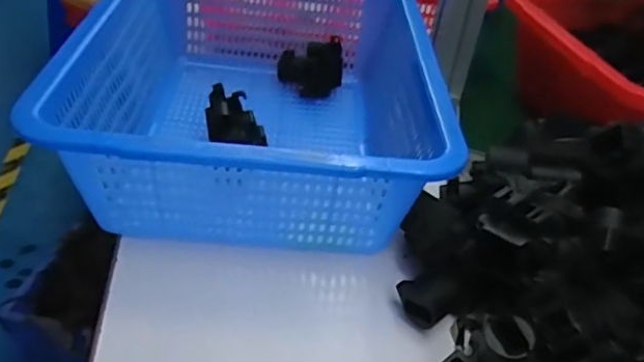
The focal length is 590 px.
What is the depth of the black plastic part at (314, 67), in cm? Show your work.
Opposite edges: (276, 67), (343, 67)
Actual size ≈ 7.7 cm
Apparent size = 343 - 276 = 67 px
Distance from the camera = focal length · actual size / apparent size = 590 · 7.7 / 67 = 67.8 cm
